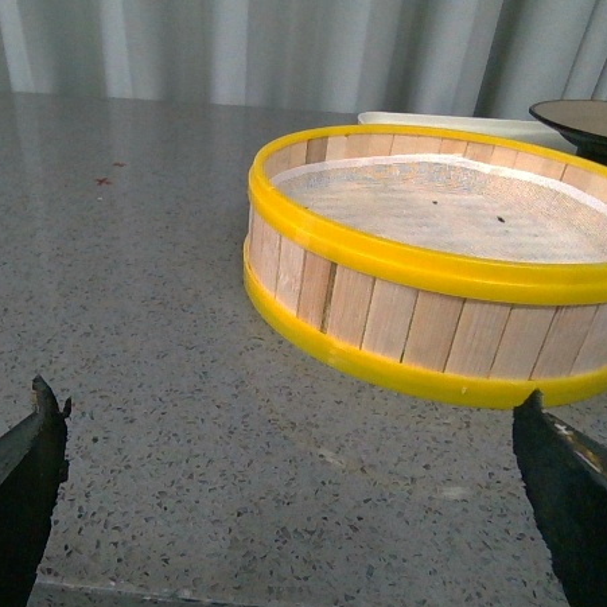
In which lateral direction, left or right, does the yellow-rimmed wooden steamer basket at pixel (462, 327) sit relative to the gripper? Right, judging by the image.
How far past the fingertips, in the pointing direction, is the yellow-rimmed wooden steamer basket? (in millimeters) 99 millimetres from the fingertips.
